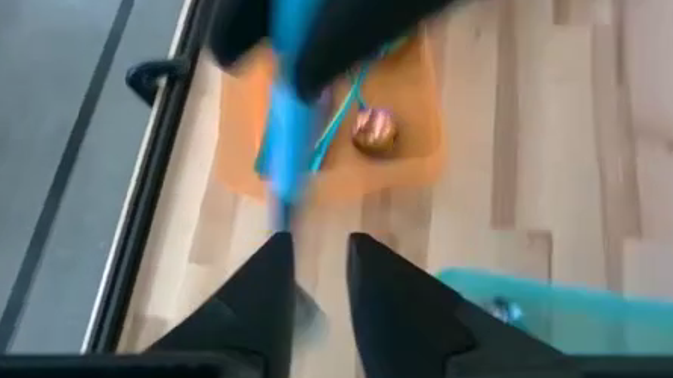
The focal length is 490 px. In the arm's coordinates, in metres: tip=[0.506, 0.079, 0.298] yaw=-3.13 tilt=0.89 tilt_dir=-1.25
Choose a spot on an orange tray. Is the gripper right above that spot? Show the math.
Orange tray: pixel (241, 150)
Spot straight below the gripper: (440, 372)
Error right in the picture ≈ -0.162 m
Error up in the picture ≈ 0.215 m
Picture right, in the arm's axes = (cos(yaw), sin(yaw)) = (cos(-3.13), sin(-3.13)) = (-1.000, -0.012)
Picture up, in the arm's axes = (-sin(yaw), cos(yaw)) = (0.012, -1.000)
Move = error right * picture right + error up * picture up = -0.162 * (-1.000, -0.012) + 0.215 * (0.012, -1.000) = (0.165, -0.213) m
Target = tip + move = (0.506, 0.079) + (0.165, -0.213) = (0.671, -0.134) m
Length of the move = sqrt(0.165^2 + (-0.213)^2) = 0.269 m
Lined up (within 0.02 m)? 0.269 >= 0.02, so no
